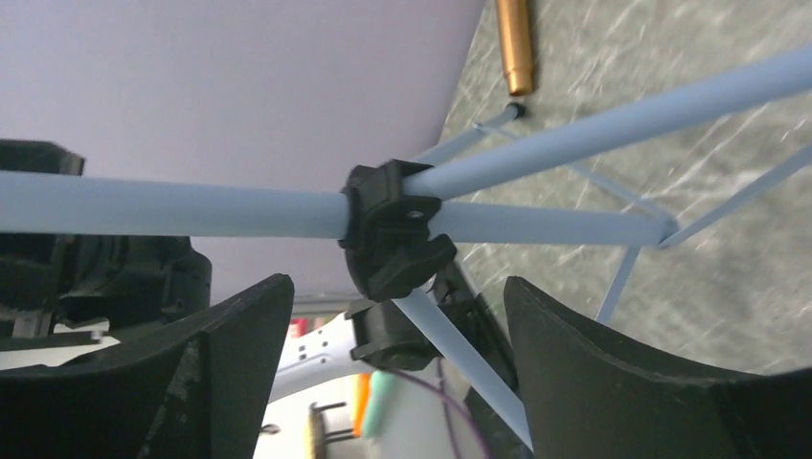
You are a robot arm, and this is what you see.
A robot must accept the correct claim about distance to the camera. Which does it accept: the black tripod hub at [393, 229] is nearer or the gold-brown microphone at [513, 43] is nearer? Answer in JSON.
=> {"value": "the black tripod hub is nearer"}
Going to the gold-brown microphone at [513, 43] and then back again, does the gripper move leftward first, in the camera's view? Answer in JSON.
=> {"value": "no"}
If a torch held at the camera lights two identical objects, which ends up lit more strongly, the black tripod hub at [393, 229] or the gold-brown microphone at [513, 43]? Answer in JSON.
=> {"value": "the black tripod hub"}
